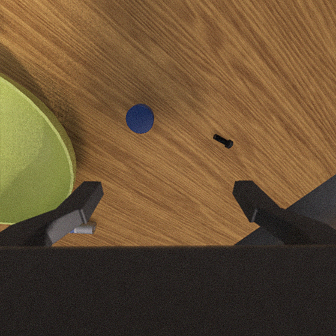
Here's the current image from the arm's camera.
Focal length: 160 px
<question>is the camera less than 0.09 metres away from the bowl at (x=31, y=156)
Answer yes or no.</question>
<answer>No.</answer>
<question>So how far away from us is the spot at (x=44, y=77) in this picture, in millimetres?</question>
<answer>182 millimetres.</answer>
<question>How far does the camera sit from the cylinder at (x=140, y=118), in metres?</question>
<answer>0.19 metres.</answer>
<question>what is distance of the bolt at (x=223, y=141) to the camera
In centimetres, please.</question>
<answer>22 centimetres.</answer>
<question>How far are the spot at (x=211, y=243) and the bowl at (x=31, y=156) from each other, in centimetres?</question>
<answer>36 centimetres.</answer>
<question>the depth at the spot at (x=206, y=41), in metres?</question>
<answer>0.17 metres.</answer>
